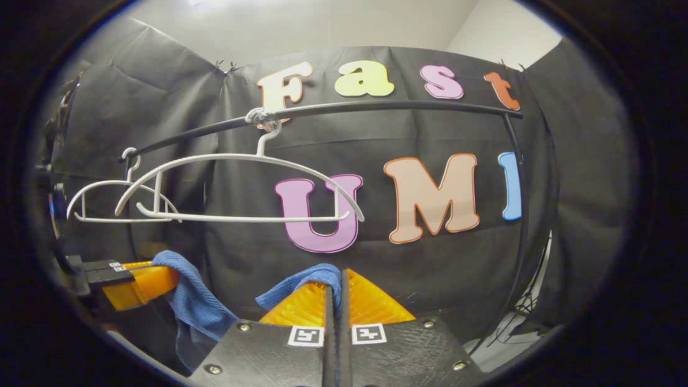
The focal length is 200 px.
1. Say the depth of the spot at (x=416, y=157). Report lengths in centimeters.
About 63.3 centimeters
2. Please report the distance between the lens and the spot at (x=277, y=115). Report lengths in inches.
About 10.7 inches
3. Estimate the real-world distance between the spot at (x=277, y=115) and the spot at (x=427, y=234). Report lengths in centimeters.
About 58.8 centimeters
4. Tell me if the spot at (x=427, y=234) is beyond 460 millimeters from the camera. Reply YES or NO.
YES
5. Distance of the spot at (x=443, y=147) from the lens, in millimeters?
About 633 millimeters
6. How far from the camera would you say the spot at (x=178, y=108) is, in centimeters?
About 49.0 centimeters
